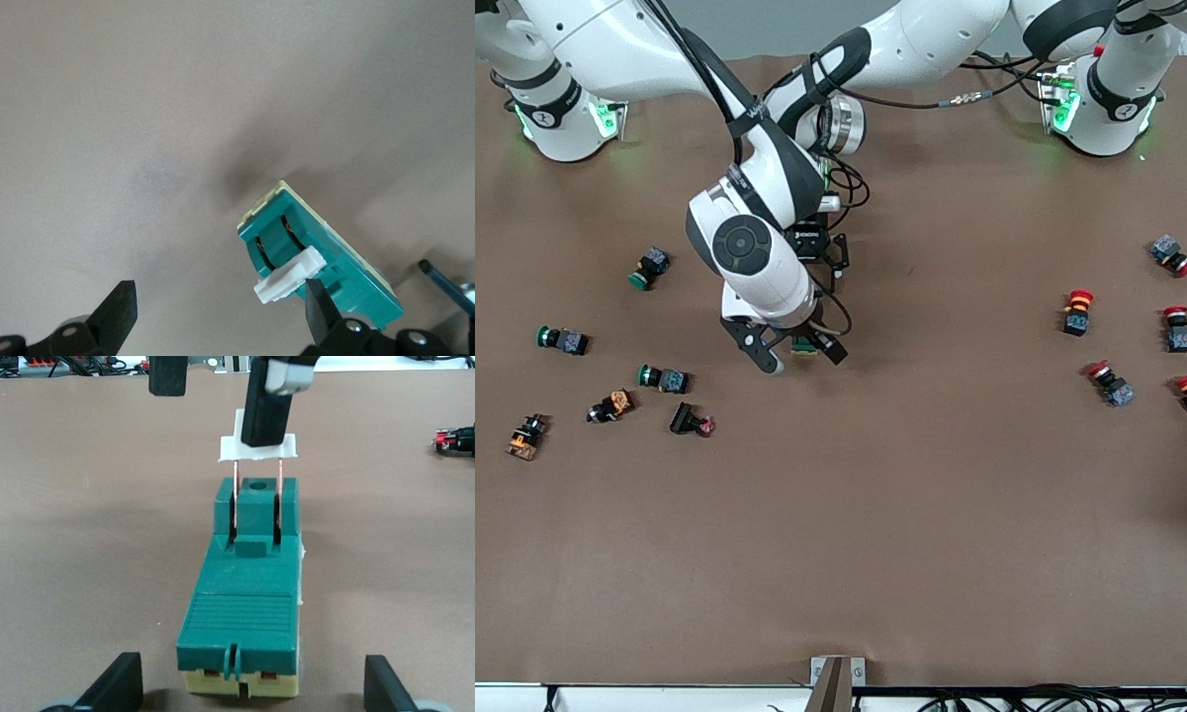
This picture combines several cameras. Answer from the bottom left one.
Your fingertips get to the load switch at x=244, y=599 if you move the hand 0.1 inches left, 1.5 inches up and 0.4 inches back.
